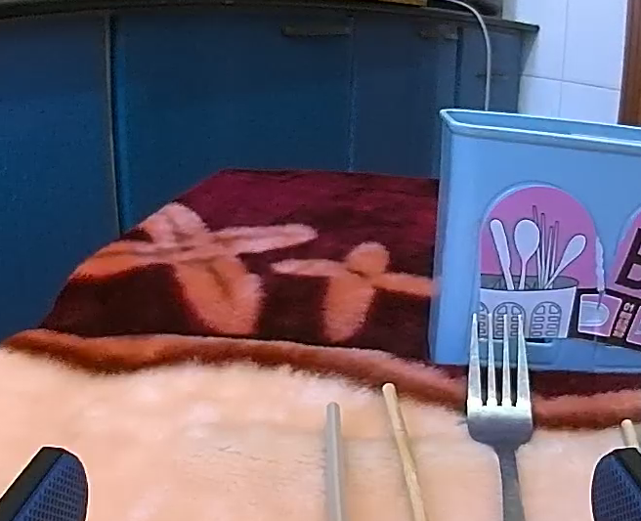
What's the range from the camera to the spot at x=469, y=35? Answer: 1273 mm
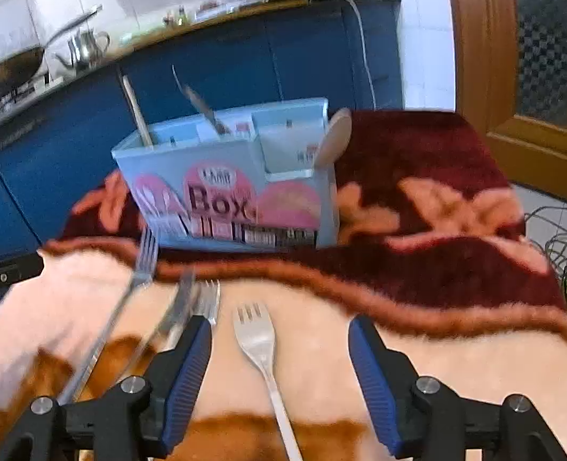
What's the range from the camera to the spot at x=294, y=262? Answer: 262 mm
